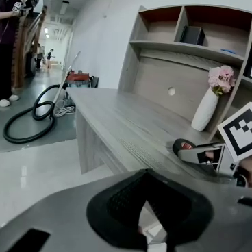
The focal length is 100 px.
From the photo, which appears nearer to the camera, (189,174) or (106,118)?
(189,174)

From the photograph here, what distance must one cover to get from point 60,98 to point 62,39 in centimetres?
364.5

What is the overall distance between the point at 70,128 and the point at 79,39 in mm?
2344

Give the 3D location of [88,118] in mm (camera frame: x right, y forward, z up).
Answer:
(-114, 312, 23)

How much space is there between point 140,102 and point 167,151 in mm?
387

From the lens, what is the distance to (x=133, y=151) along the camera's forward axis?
8.90 inches

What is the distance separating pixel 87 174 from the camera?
879 millimetres

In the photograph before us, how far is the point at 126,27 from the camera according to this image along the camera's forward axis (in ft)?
2.559

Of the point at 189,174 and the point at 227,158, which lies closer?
the point at 227,158

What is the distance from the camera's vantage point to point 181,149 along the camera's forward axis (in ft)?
0.735

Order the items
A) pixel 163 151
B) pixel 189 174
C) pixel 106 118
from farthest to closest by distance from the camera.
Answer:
pixel 106 118 > pixel 163 151 > pixel 189 174

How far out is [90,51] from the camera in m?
1.473

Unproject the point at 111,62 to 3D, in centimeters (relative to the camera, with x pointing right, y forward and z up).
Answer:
(-18.5, 105.2, 71.6)

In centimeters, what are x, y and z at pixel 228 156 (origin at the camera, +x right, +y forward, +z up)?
(15.6, 11.2, -5.3)

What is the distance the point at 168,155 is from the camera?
0.234 meters

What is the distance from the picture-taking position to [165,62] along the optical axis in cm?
51.8

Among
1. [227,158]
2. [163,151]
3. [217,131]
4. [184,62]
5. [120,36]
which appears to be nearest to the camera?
[227,158]

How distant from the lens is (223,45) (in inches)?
10.44

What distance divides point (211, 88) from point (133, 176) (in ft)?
1.482

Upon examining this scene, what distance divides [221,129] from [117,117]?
0.294 meters

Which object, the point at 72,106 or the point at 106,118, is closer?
the point at 106,118

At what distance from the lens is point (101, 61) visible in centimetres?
122.7

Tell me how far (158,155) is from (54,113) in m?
1.223
